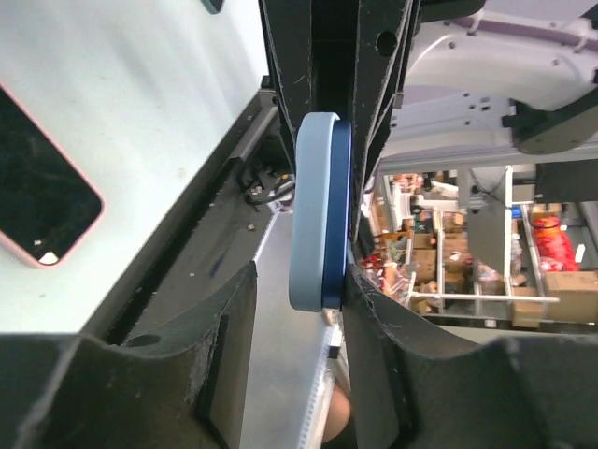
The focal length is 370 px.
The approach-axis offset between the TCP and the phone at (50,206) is 10cm.
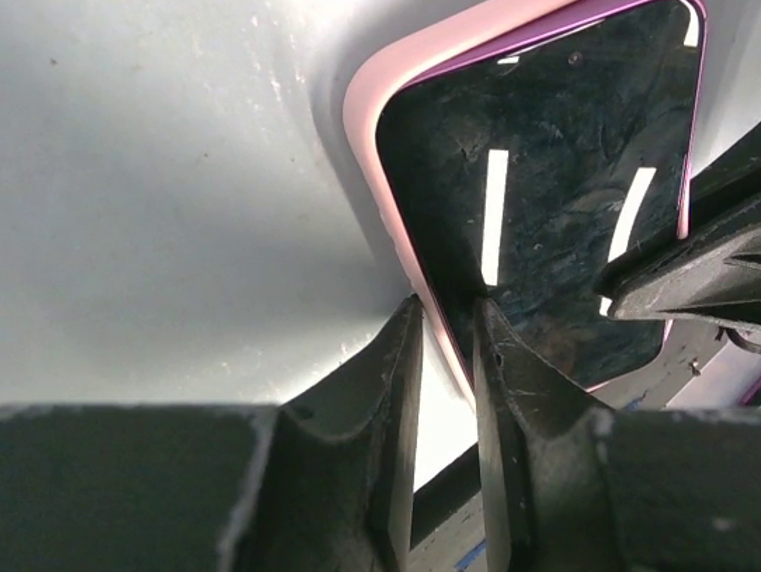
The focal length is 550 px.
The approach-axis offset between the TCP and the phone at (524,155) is 1cm.
